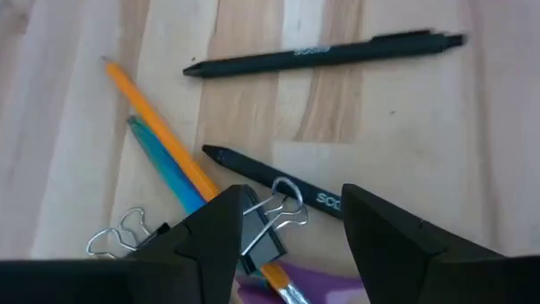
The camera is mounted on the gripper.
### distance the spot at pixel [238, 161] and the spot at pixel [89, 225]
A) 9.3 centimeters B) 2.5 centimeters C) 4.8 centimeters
A)

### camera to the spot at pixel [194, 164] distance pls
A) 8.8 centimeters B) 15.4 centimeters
B)

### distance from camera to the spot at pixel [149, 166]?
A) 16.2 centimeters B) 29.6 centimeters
A)

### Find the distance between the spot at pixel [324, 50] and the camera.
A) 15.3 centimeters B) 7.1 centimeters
A)

